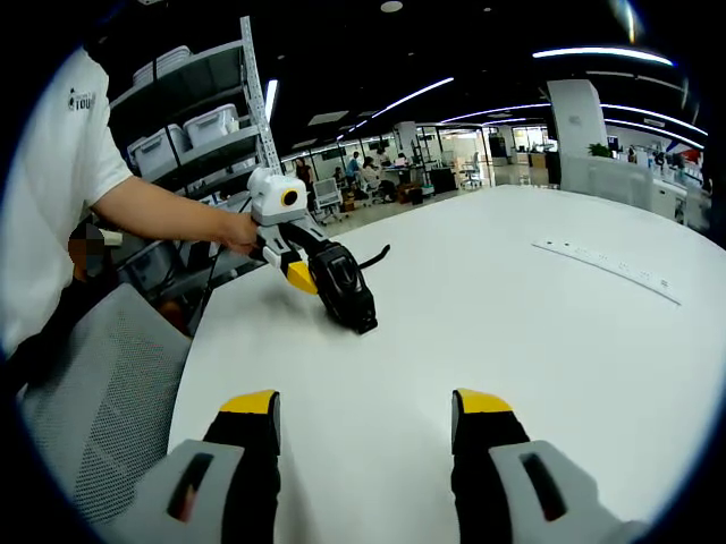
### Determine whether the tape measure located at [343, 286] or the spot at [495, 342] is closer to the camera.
Closer: the spot at [495, 342]

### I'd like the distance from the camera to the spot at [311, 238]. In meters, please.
It's 0.338 m away.

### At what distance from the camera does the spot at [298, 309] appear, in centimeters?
It's 33.2 cm away.

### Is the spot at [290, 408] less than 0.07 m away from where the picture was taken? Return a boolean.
False

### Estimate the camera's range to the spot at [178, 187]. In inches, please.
Maybe 41.8 in.

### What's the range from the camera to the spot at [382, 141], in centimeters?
Depth: 521.8 cm.

